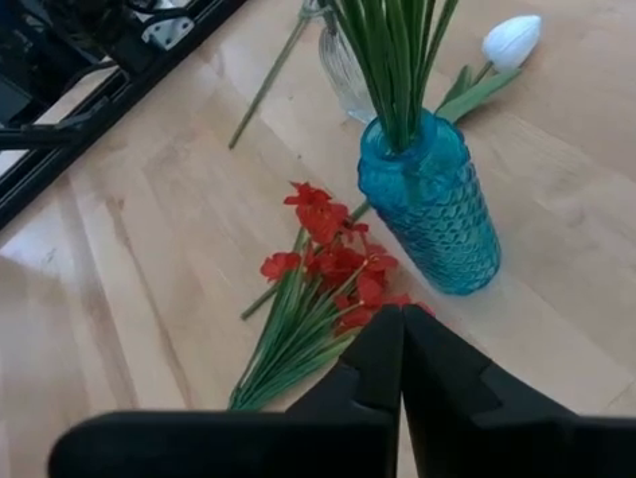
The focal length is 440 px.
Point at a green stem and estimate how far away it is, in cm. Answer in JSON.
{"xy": [257, 101], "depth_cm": 46.9}
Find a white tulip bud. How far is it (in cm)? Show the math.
Pixel: (511, 41)
Endpoints: (498, 24), (529, 54)
Span in pixels = √((529 − 498)² + (54 − 24)²) = 43 px
Physical span ≈ 3.4 cm
Depth = focal length × physical span ÷ span in pixels = 440 × 3.4 ÷ 43 = 34.8 cm
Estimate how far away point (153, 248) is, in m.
0.434
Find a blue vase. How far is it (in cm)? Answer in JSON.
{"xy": [418, 183], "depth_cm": 19.3}
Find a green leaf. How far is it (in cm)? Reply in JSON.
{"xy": [463, 105], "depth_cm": 33.9}
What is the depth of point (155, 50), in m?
0.570
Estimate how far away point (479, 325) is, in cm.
27.4
